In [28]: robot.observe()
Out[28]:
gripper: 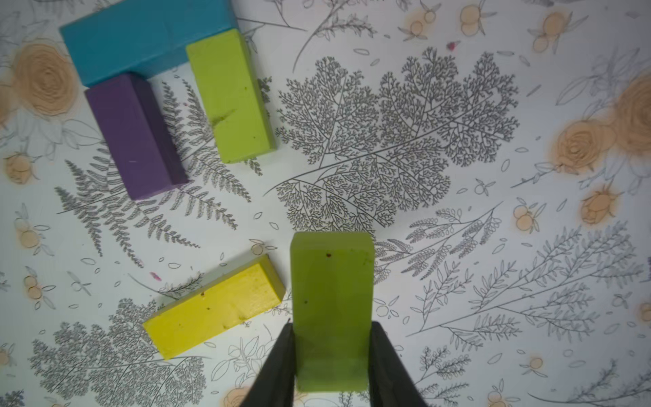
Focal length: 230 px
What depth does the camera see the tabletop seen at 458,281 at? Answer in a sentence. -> Looking through the camera, the tabletop seen at 458,281 is about 15.4 cm away.
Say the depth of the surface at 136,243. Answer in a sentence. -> The distance from the camera to the surface at 136,243 is 15.5 cm.
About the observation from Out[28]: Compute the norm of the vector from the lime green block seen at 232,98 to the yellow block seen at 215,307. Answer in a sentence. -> From the lime green block seen at 232,98 to the yellow block seen at 215,307 it is 11.8 cm.
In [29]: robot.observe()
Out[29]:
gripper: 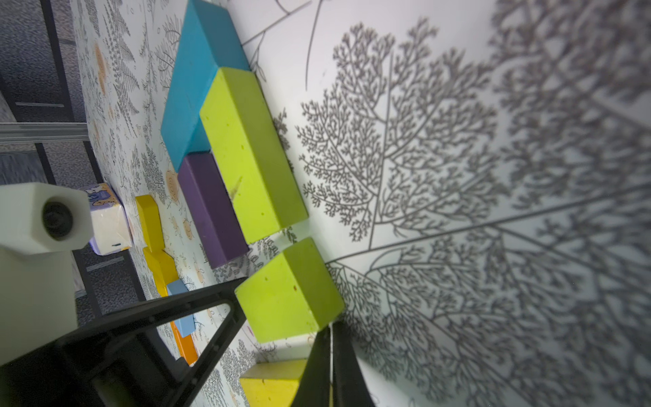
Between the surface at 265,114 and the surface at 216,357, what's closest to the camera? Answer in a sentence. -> Between the surface at 265,114 and the surface at 216,357, the one that comes first in depth is the surface at 265,114.
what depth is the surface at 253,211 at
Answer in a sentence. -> The z-distance from the camera to the surface at 253,211 is 9.0 cm.
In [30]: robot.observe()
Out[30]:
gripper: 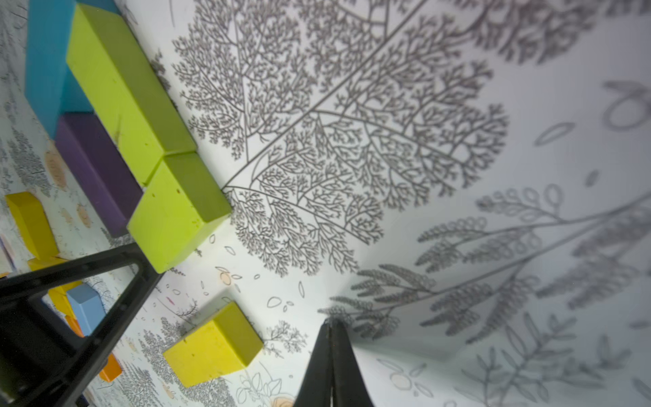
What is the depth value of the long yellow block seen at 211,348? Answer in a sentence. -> The picture puts the long yellow block seen at 211,348 at a depth of 12.3 cm.
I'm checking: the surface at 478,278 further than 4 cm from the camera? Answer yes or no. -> Yes
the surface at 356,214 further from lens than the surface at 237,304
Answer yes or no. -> No
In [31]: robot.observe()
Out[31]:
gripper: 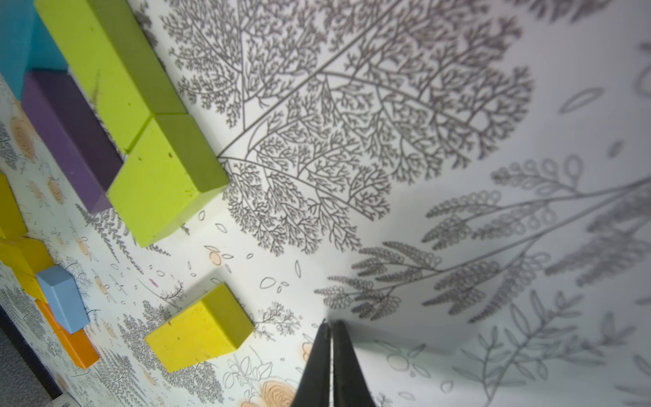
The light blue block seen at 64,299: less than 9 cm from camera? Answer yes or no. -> No
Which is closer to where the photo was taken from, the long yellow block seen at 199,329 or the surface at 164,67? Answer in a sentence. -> Between the long yellow block seen at 199,329 and the surface at 164,67, the one closer to the camera is the surface at 164,67.
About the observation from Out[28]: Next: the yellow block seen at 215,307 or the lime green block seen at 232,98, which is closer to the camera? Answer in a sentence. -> Comparing the yellow block seen at 215,307 with the lime green block seen at 232,98, the nearer to the camera is the lime green block.
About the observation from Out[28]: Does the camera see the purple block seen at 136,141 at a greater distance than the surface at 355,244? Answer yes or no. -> Yes
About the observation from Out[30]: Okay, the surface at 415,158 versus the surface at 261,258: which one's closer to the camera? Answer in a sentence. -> Of the surface at 415,158 and the surface at 261,258, the one in front from the camera's view is the surface at 415,158.
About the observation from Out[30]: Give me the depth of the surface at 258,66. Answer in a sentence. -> The z-distance from the camera to the surface at 258,66 is 7.6 cm.
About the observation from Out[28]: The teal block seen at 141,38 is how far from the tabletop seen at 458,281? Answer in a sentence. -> The 3D distance between the tabletop seen at 458,281 and the teal block seen at 141,38 comes to 23.1 cm.
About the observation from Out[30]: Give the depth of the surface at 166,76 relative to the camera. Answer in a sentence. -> The camera sees the surface at 166,76 at a depth of 9.6 cm.
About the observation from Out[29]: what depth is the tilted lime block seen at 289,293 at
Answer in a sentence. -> The depth of the tilted lime block seen at 289,293 is 8.6 cm.
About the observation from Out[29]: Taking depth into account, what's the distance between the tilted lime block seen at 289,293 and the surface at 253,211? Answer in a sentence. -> The Euclidean distance from the tilted lime block seen at 289,293 to the surface at 253,211 measures 3.3 cm.
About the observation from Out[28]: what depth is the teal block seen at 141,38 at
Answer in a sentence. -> The z-distance from the camera to the teal block seen at 141,38 is 12.2 cm.
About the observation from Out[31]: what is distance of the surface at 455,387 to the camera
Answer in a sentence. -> The distance between the lens and the surface at 455,387 is 8.2 cm.
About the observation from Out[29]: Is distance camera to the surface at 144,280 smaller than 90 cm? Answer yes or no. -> Yes
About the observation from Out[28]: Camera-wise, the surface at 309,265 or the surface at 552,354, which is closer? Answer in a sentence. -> In the comparison between the surface at 309,265 and the surface at 552,354, the closer to the camera is the surface at 309,265.
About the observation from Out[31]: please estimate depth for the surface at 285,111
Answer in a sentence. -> The depth of the surface at 285,111 is 7.5 cm.
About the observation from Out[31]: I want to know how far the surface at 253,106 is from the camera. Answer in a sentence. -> In camera coordinates, the surface at 253,106 has a depth of 7.9 cm.
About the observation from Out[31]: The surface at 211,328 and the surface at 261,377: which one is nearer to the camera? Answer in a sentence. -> Looking at the surface at 211,328 and the surface at 261,377, what sits nearer the lens is the surface at 211,328.
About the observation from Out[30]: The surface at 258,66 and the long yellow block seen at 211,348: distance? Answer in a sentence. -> A string stretched from the surface at 258,66 to the long yellow block seen at 211,348 would measure 13.1 cm.
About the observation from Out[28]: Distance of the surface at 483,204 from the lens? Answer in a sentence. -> From the look of it, the surface at 483,204 is 14.6 cm from the camera.
